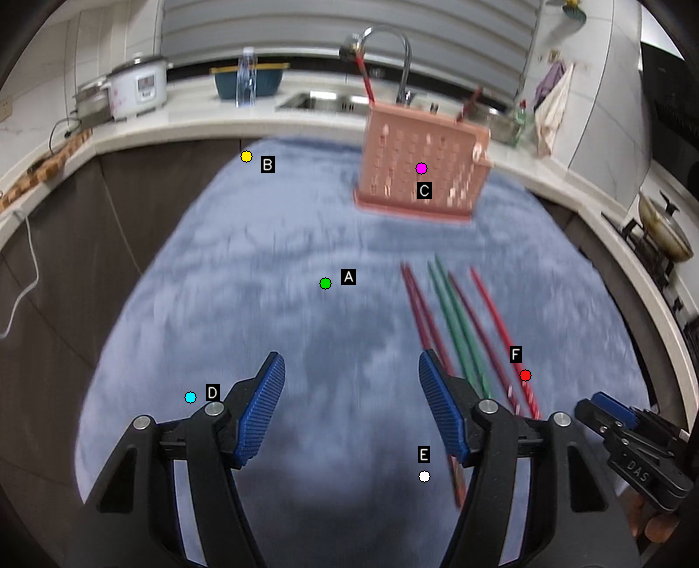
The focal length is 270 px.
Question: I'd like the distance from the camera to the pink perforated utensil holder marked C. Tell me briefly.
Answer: Around 13 in.

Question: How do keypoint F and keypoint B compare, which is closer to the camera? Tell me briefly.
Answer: Closer: keypoint F

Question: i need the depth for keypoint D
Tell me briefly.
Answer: I'd estimate 6 in.

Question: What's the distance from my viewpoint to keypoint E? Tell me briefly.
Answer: 6 in, roughly.

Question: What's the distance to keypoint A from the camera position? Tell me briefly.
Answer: 10 in.

